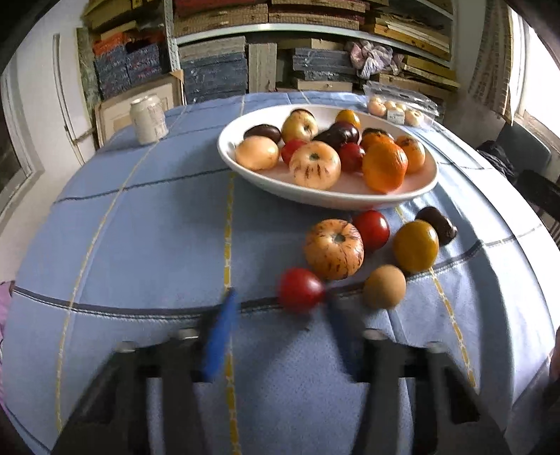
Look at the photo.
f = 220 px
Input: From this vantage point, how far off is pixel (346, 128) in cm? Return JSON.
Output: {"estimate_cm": 20.8}
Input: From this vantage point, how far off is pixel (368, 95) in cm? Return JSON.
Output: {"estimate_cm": 40.6}
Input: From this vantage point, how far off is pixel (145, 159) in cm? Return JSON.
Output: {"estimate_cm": 28.4}
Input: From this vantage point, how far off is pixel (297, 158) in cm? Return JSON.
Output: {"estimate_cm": 18.1}
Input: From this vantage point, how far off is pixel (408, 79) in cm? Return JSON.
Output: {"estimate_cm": 95.2}
